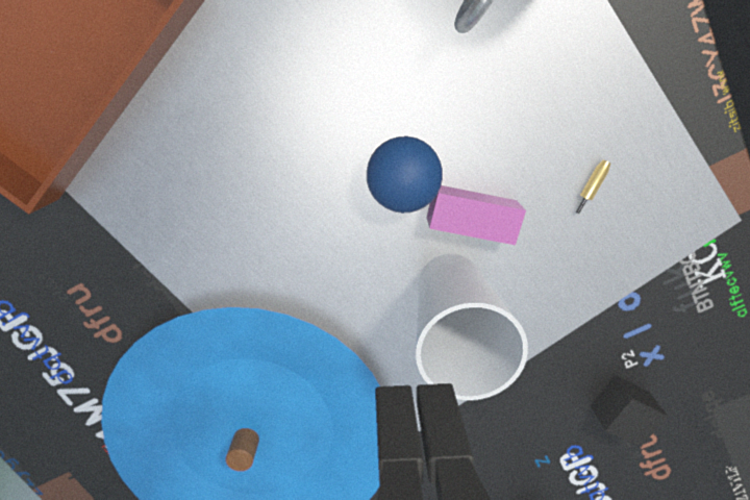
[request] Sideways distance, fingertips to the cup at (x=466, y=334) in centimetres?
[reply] Right by 6.8 cm
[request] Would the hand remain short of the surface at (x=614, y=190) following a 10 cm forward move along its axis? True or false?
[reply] True
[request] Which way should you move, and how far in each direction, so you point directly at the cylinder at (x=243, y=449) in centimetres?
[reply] Left by 12.0 cm, down by 24.6 cm
